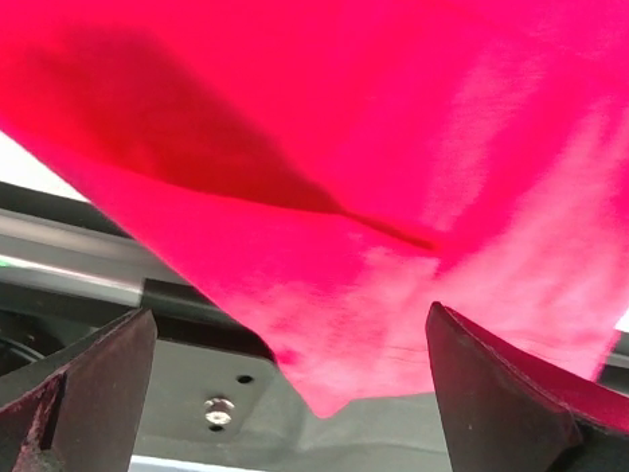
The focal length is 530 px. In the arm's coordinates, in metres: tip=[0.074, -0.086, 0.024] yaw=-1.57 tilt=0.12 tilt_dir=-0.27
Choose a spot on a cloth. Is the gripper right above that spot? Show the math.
Cloth: at (355, 129)
Spot straight below the gripper: (285, 293)
Gap right in the image ≈ 0.017 m
Gap up in the image ≈ 0.051 m
Image right, in the arm's axes = (cos(yaw), sin(yaw)) = (cos(-1.57), sin(-1.57)) = (0.001, -1.000)
Image up, in the arm's axes = (-sin(yaw), cos(yaw)) = (1.000, 0.001)
Move = gap right × image right + gap up × image up = 0.017 × (0.001, -1.000) + 0.051 × (1.000, 0.001) = (0.051, -0.017) m
Target = tip + move = (0.074, -0.086) + (0.051, -0.017) = (0.125, -0.103) m
Distance to move = √(0.051² + (-0.017)²) = 0.054 m
Lined up (within 0.02 m)? 0.054 ≥ 0.02, so no
